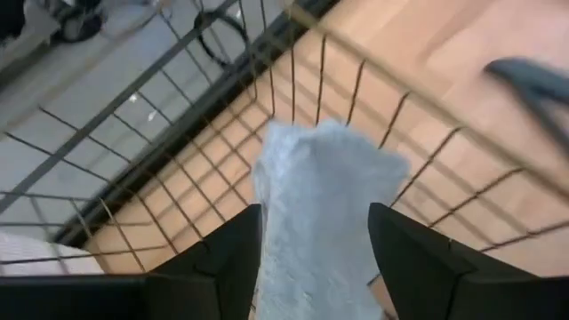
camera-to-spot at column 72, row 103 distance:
157.3 cm
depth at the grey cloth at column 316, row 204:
16.2 cm
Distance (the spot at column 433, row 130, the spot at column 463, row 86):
5.4 cm
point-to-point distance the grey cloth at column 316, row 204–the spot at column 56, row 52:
224.0 cm
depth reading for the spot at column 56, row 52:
174.2 cm
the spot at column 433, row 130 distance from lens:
25.1 cm
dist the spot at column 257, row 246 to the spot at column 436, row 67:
26.4 cm
